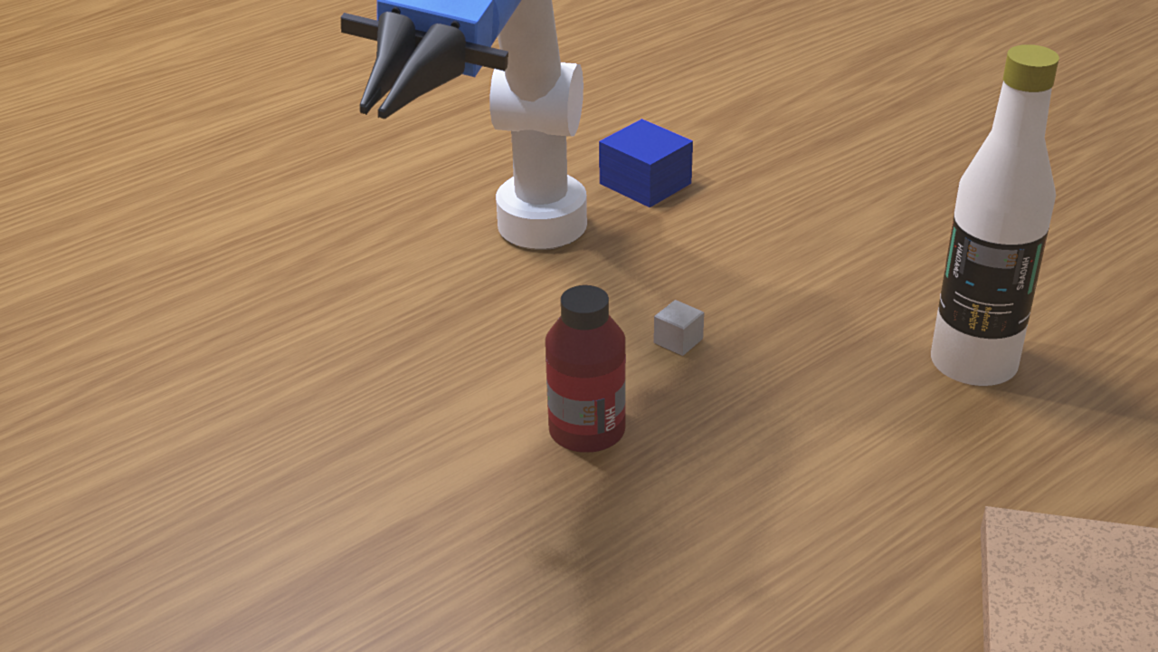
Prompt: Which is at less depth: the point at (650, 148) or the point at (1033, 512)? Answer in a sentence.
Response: Between the point at (1033, 512) and the point at (650, 148), the nearer to the camera turns out to be the point at (1033, 512).

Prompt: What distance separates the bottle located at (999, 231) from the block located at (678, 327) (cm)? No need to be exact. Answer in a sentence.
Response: In the real scene, the bottle located at (999, 231) and the block located at (678, 327) are separated by 22 cm, point to point.

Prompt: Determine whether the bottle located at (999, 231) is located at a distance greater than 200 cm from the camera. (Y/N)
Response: N

